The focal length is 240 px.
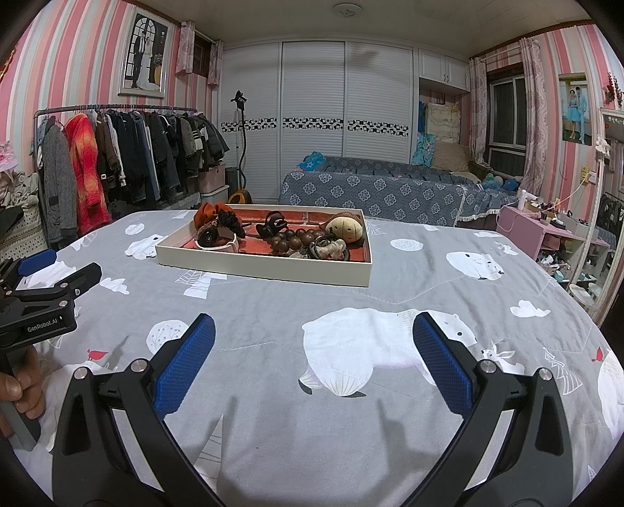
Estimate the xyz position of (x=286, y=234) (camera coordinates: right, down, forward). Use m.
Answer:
(-0.043, -0.023, 0.413)

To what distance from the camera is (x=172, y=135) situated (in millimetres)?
1624

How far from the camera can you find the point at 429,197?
146.6 centimetres

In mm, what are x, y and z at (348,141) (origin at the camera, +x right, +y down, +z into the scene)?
(525, -1527, 3197)

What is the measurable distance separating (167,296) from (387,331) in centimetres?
26.4

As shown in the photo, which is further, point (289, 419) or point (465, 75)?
point (465, 75)

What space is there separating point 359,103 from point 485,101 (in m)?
1.845

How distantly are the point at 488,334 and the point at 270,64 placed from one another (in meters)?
3.884

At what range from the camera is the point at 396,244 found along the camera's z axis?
1.370ft

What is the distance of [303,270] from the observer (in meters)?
0.301

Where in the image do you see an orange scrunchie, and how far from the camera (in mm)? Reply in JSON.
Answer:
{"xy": [206, 215], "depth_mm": 396}

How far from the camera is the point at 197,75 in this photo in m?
2.406

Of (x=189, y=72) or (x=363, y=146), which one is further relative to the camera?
(x=363, y=146)

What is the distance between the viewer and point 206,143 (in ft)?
7.253

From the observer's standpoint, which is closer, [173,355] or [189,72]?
[173,355]

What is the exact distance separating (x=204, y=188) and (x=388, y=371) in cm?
294.8

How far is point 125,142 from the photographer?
3.749 feet

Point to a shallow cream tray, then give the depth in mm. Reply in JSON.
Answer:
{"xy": [261, 268], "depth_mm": 308}

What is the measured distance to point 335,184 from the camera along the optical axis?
1.500m

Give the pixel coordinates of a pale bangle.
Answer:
[216,241]
